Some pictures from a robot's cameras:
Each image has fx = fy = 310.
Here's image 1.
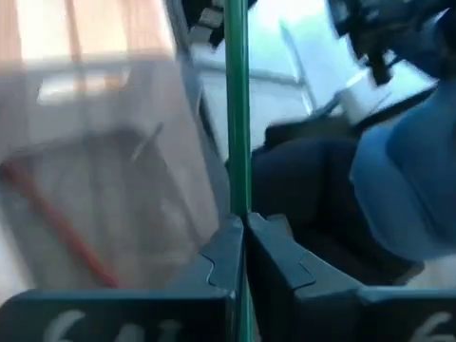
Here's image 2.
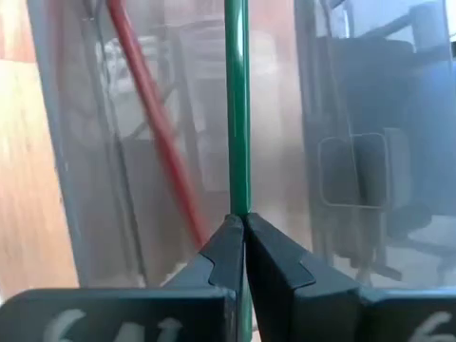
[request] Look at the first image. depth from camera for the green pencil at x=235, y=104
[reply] 103 mm
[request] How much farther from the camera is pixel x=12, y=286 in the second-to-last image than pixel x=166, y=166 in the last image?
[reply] 26 mm
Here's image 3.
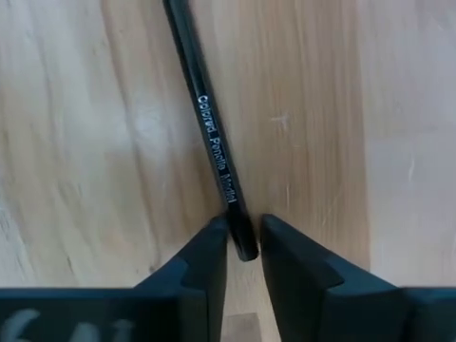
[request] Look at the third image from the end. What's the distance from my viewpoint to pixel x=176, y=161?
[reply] 270 mm
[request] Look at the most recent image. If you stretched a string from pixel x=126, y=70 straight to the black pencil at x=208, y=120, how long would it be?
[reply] 30 mm
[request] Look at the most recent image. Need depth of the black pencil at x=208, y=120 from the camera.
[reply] 94 mm
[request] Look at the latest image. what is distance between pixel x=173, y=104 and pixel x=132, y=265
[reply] 59 mm
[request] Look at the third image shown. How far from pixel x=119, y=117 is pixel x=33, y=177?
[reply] 37 mm
